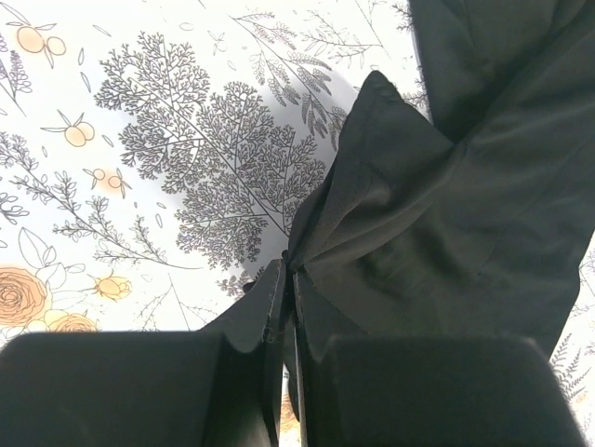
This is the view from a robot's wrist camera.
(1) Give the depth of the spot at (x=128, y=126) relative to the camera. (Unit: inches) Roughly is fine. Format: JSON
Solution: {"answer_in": 8}
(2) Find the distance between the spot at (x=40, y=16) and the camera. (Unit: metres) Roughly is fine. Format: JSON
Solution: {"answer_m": 0.17}
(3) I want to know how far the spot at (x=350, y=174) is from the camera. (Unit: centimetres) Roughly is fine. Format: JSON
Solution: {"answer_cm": 22}
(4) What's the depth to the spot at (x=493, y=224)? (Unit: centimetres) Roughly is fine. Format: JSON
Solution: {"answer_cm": 29}
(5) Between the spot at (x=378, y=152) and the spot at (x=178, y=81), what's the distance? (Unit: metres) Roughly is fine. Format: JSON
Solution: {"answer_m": 0.13}
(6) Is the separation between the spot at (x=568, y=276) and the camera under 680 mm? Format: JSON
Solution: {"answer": true}
